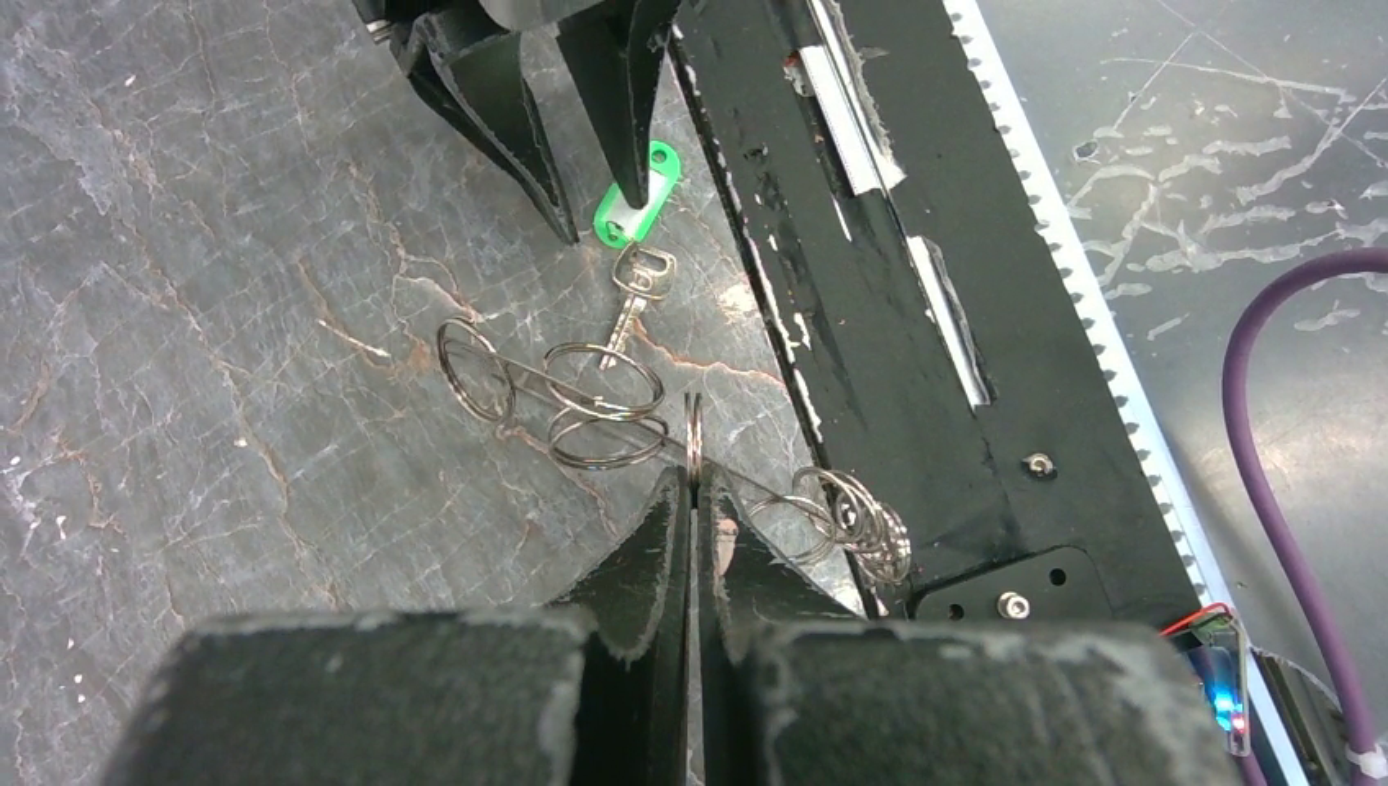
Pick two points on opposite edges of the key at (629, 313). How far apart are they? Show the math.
Physical span ≈ 4.4 cm
Endpoints: (617, 351), (651, 249)
Span in pixels = √((651 − 617)² + (351 − 249)²) = 108 px
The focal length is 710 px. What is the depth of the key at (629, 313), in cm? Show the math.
Distance = focal length × physical span ÷ span in pixels = 710 × 4.4 ÷ 108 = 28.9 cm
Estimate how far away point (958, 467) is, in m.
0.269
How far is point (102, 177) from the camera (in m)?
0.295
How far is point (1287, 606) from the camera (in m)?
0.261
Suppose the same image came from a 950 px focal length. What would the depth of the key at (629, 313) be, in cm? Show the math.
Distance = focal length × physical span ÷ span in pixels = 950 × 4.4 ÷ 108 = 38.7 cm
